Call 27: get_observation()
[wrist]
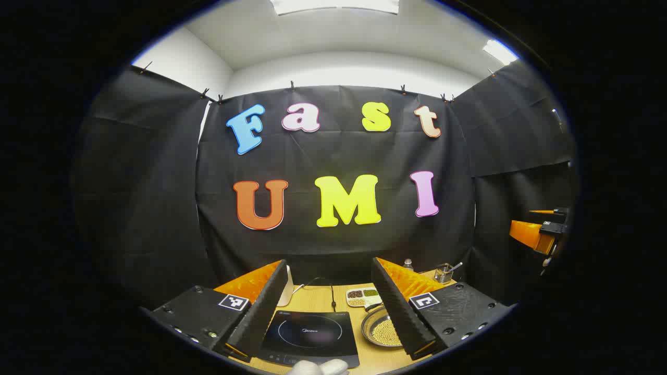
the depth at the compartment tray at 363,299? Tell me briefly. Somewhere near 562mm.
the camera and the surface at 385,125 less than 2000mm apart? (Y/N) Y.
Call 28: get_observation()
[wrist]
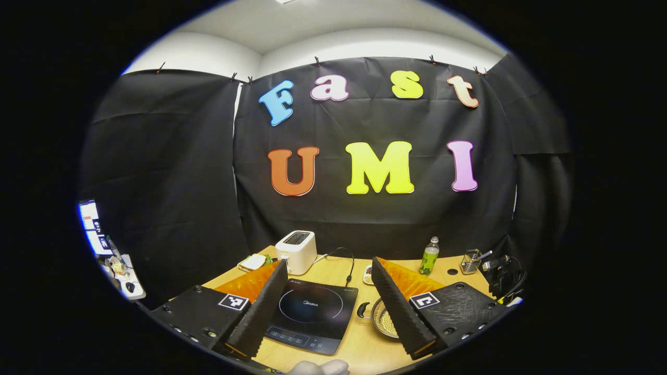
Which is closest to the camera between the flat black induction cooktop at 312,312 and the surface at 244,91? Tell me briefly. I'd say the flat black induction cooktop at 312,312.
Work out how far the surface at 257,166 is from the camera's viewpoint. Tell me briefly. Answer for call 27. Close to 810mm.
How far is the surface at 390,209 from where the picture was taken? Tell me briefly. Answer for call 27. That's 824mm.
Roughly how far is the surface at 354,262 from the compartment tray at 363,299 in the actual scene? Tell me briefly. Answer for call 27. They're about 260mm apart.
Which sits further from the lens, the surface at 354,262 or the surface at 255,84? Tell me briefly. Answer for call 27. It would be the surface at 255,84.
